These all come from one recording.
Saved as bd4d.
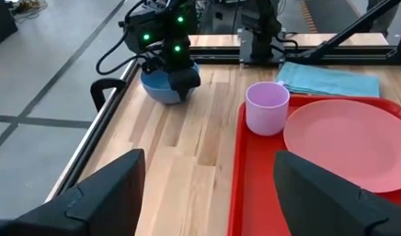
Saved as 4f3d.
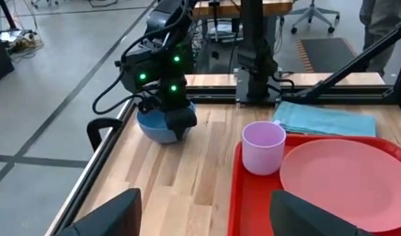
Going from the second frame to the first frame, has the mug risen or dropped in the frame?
risen

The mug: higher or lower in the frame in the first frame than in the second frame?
higher

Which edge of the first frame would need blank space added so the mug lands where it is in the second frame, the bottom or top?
top

